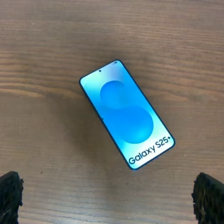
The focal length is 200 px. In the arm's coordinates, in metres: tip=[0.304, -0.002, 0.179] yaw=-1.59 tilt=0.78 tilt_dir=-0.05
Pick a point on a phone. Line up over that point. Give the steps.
Phone: at (127, 115)
Where the gripper would land: (103, 181)
Gap right in the image ≈ 0.034 m
Gap up in the image ≈ 0.092 m
Image right, in the arm's axes = (cos(yaw), sin(yaw)) = (cos(-1.59), sin(-1.59)) = (-0.019, -1.000)
Image up, in the arm's axes = (-sin(yaw), cos(yaw)) = (1.000, -0.019)
Move = gap right · image right + gap up · image up = 0.034 · (-0.019, -1.000) + 0.092 · (1.000, -0.019) = (0.091, -0.036) m
New position = tip + move = (0.304, -0.002) + (0.091, -0.036) = (0.395, -0.038) m
Distance to move = √(0.091² + (-0.036)²) = 0.098 m
Lined up before the move (within 0.02 m)? 0.098 ≥ 0.02, so no
